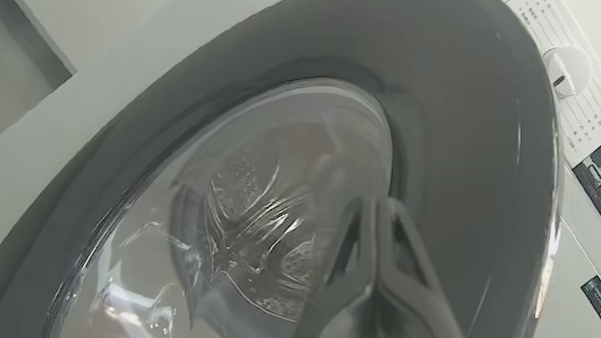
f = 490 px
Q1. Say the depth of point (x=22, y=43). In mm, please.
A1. 1101 mm, roughly.

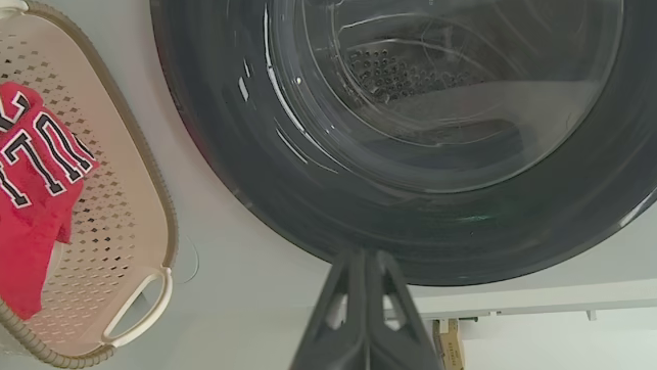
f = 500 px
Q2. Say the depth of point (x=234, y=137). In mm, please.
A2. 487 mm, roughly.

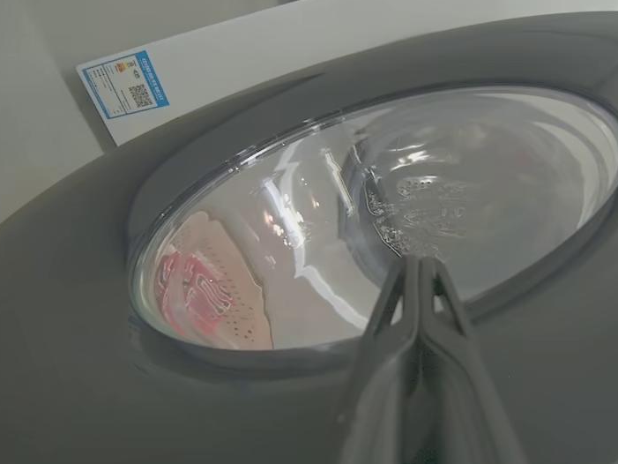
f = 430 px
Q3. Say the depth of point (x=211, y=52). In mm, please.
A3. 532 mm, roughly.

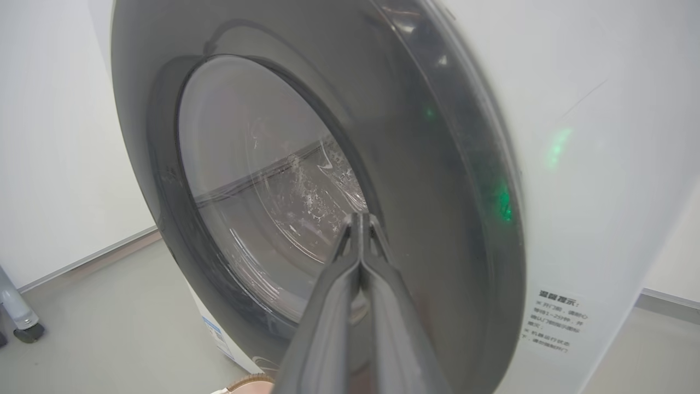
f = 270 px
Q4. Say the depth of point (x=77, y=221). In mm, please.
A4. 881 mm, roughly.

